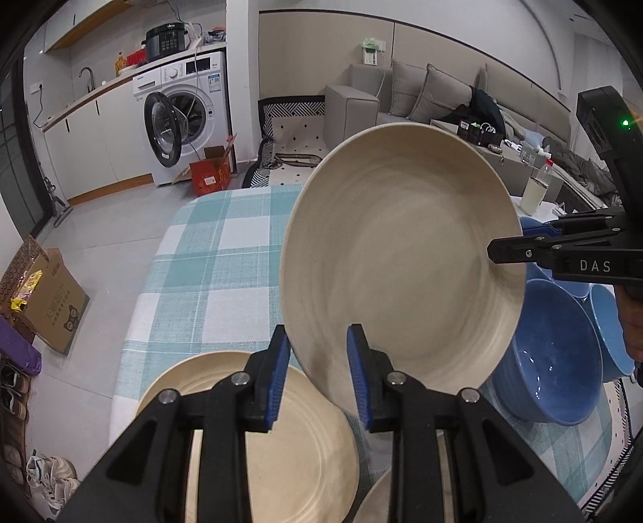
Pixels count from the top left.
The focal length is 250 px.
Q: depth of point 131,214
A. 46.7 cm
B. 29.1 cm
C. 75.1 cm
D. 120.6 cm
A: D
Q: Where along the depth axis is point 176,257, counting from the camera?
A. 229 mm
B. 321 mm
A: B
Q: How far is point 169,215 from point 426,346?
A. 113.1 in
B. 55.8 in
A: B
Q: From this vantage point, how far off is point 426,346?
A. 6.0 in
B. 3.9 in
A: A
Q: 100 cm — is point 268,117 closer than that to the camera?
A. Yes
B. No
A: B
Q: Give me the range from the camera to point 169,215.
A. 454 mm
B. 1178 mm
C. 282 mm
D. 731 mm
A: B
